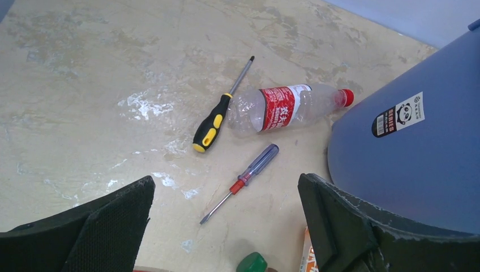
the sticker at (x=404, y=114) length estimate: 2.6 in
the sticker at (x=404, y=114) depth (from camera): 9.8 in
